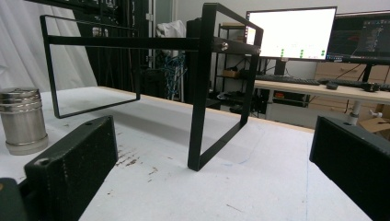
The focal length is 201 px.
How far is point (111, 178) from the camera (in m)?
0.21
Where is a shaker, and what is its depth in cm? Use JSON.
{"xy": [22, 121], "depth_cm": 23.9}
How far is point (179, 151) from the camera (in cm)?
27.8
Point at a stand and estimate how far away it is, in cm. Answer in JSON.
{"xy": [202, 87], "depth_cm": 20.7}
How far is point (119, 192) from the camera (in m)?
0.19
